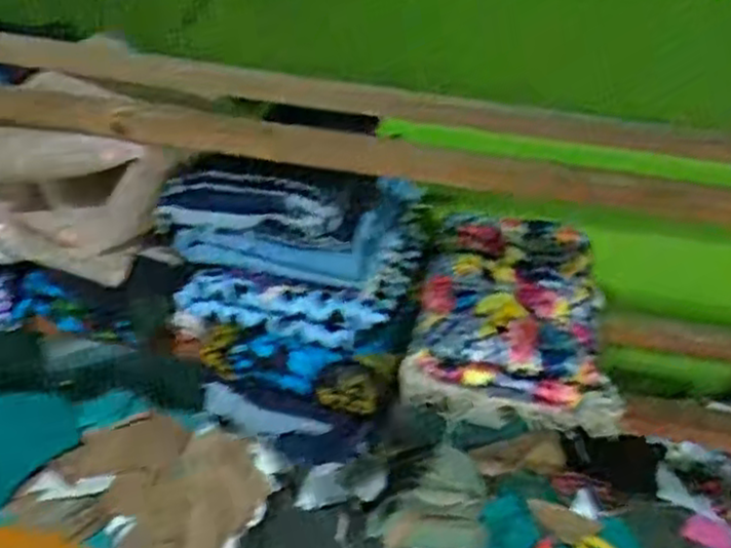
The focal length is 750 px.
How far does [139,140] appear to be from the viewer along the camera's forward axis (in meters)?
0.687

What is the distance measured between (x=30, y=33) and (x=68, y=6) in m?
0.058

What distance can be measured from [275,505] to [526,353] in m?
0.392

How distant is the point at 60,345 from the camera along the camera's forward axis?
109.8 centimetres

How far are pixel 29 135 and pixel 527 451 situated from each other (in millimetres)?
736

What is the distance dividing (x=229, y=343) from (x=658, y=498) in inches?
24.53

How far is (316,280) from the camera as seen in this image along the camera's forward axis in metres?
0.679

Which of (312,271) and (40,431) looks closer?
(312,271)

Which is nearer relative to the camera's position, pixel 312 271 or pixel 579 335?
pixel 312 271

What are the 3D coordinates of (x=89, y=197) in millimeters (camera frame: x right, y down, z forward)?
(-263, -73, 712)

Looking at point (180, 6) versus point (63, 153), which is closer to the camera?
point (63, 153)

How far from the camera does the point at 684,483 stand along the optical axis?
97.0 centimetres

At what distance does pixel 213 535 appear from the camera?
87.7cm

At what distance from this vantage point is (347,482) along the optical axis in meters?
0.903

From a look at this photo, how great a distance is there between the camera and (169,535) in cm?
87.5

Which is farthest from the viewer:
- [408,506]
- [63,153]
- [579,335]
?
[408,506]

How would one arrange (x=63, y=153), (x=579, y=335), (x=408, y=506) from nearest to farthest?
1. (x=63, y=153)
2. (x=579, y=335)
3. (x=408, y=506)

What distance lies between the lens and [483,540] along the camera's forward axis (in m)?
0.884

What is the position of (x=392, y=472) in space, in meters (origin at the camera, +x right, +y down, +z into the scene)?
(0.033, 0.241, 0.905)

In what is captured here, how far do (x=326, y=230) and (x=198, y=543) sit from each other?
431 mm

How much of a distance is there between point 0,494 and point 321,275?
0.544 m

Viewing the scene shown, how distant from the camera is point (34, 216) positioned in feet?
2.390

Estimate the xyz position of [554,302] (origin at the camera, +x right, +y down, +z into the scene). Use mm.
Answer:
(208, 31, 820)
